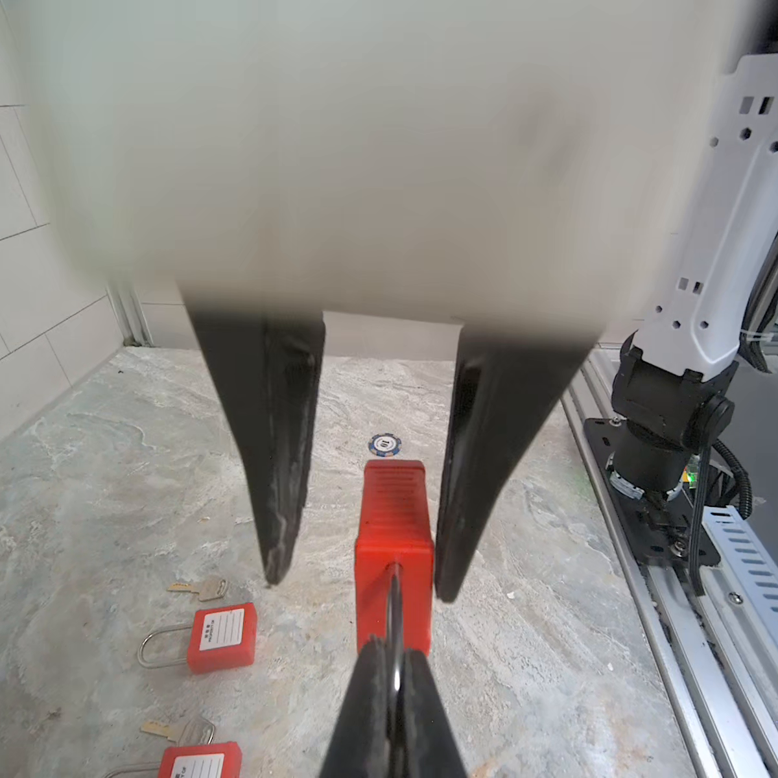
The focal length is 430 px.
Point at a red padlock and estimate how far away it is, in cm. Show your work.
Pixel: (392, 539)
Endpoints: (353, 554), (434, 556)
Size in pixels = sqrt((434 - 353)^2 + (556 - 554)^2) = 81 px
Actual size ≈ 2.0 cm
Distance from the camera = focal length * actual size / size in pixels = 430 * 2.0 / 81 = 10.6 cm
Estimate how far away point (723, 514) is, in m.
0.434
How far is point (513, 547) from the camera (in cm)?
41.4
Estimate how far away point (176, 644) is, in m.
0.349
